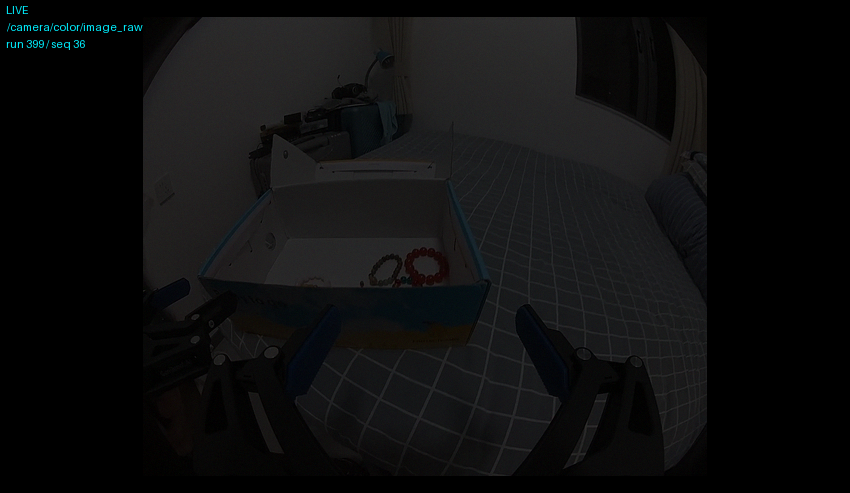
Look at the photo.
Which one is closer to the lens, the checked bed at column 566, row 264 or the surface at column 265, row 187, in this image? The checked bed at column 566, row 264.
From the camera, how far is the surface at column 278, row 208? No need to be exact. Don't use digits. Thirty-four centimetres.
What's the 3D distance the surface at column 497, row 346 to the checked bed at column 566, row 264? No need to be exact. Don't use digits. Twenty-four centimetres.
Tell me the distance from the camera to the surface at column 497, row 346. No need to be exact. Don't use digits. Twenty-four centimetres.
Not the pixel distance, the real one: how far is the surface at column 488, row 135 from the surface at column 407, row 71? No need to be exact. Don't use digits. Sixty-three centimetres.
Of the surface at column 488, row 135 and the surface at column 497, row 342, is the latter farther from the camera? No.
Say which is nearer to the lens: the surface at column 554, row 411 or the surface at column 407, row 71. The surface at column 554, row 411.
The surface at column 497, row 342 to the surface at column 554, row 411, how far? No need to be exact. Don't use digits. Twelve centimetres.
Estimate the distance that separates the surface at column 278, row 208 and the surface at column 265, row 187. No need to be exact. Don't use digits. Forty-eight centimetres.
